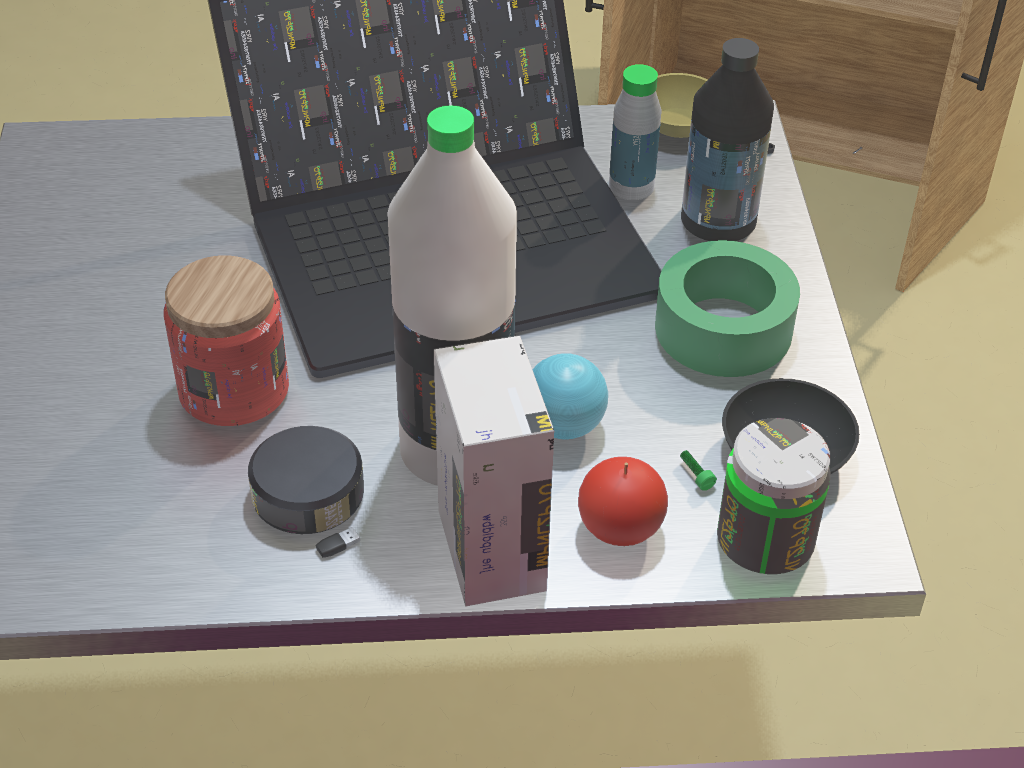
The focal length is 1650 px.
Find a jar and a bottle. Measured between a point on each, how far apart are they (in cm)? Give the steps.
Jar: at (774, 496), depth ≈ 114.3 cm
Bottle: at (446, 271), depth ≈ 110.6 cm
Difference across the image ≈ 27.2 cm
Depth difference = 114.3 - 110.6 = 3.7 cm
Total distance = √(difference across the image² + depth difference²) = √(27.2² + 3.7²) = 27.5 cm
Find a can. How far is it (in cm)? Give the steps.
Location: (306, 479)
Edges: (249, 480), (363, 480)
Apparent size = 363 - 249 = 114 px
Physical size ≈ 8.4 cm
Depth = focal length · physical size / apparent size = 1650 · 8.4 / 114 = 121.6 cm
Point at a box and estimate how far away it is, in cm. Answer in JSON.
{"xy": [493, 469], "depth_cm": 108.4}
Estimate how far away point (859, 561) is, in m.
1.22
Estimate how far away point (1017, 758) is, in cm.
91.1
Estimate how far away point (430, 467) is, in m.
1.25
